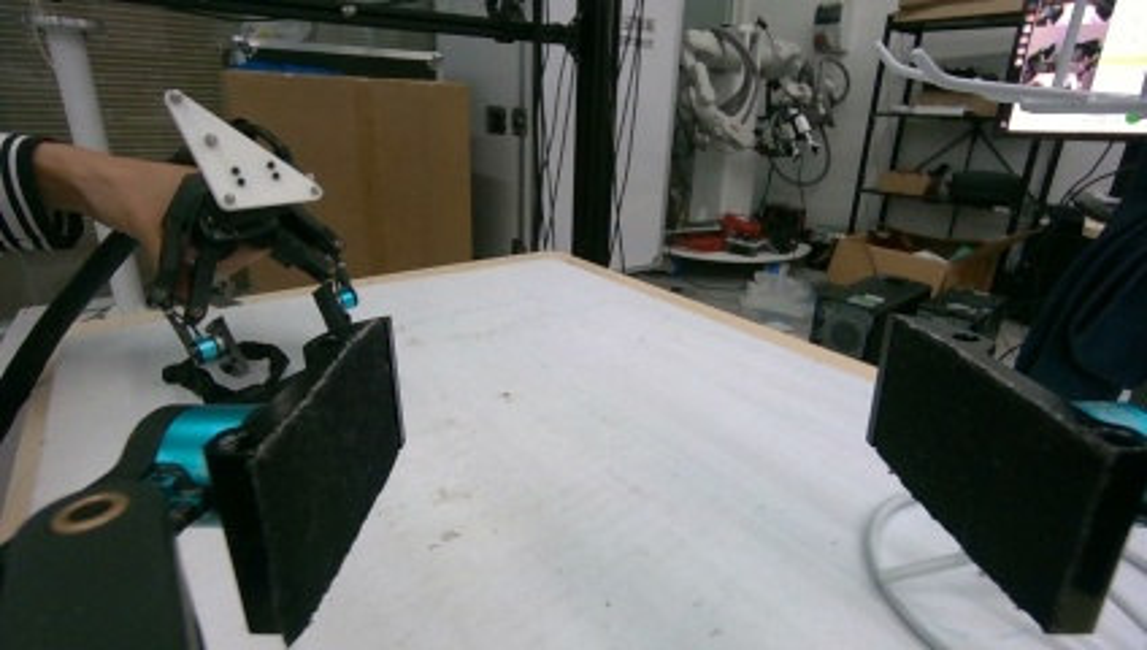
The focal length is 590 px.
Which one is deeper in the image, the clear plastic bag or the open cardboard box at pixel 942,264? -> the clear plastic bag
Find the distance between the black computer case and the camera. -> 156.4 centimetres
